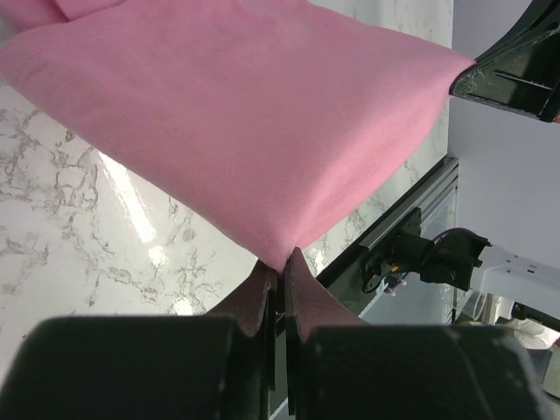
[request] Not the pixel distance, the real one: how far is point 99,199 from point 239,87?
a) 7.1 centimeters
b) 15.0 centimeters
[reply] b
[request] What's the range from the camera to point 14,290?
a) 22.8 centimeters
b) 49.8 centimeters
[reply] a
[request] how far between point 247,236 and point 137,271
a) 20.4 centimeters
b) 42.9 centimeters
[reply] a
